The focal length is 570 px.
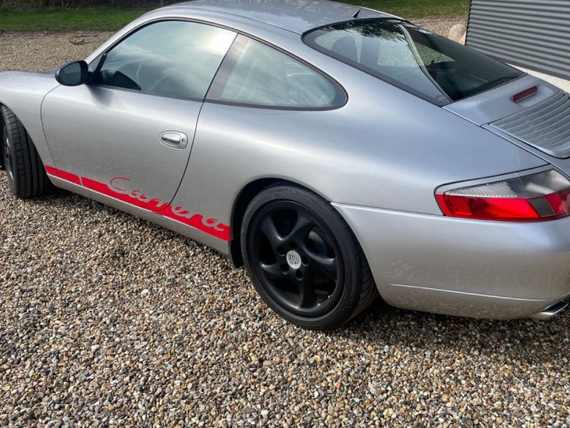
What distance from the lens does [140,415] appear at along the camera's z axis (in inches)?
87.9

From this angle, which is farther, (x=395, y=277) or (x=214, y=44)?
(x=214, y=44)

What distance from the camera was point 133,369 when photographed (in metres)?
2.48

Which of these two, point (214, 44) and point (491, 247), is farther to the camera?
point (214, 44)

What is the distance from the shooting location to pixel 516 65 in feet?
27.1

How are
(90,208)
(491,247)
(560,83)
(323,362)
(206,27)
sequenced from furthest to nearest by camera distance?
(560,83) > (90,208) > (206,27) > (323,362) > (491,247)

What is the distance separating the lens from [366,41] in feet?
9.13

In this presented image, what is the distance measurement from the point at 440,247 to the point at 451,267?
0.31ft

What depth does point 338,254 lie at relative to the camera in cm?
238

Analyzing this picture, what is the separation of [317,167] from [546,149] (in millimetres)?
898

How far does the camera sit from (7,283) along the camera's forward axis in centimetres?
317

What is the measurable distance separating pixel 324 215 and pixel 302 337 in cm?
65

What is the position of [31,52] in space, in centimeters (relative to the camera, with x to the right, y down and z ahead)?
(-520, -332, 1175)

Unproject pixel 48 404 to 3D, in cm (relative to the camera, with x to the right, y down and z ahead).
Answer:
(-93, 75, 231)

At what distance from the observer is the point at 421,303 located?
2351 millimetres

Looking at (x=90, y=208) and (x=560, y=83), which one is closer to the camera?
(x=90, y=208)

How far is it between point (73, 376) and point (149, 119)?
130 cm

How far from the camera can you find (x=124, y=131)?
10.1 feet

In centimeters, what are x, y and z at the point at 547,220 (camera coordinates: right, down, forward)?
(95, 2, 203)

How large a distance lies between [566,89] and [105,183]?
620 cm

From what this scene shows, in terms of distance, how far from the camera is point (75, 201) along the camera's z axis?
4163mm

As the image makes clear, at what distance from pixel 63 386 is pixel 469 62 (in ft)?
7.94

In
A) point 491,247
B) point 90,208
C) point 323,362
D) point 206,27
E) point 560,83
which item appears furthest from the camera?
point 560,83
